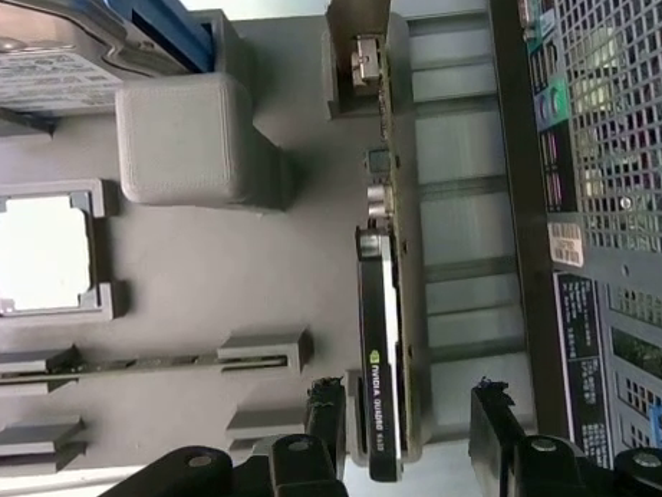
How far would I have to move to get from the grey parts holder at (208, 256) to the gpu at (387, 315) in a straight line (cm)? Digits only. 11.2
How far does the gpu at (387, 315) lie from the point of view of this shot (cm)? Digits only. 19.4
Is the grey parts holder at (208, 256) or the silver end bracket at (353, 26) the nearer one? silver end bracket
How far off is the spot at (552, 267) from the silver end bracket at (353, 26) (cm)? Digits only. 14.5
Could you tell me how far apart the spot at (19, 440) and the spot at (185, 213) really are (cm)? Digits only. 12.4
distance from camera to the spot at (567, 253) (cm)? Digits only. 23.1
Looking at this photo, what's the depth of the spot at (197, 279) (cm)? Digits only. 27.4
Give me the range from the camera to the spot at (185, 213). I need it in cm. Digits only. 27.3
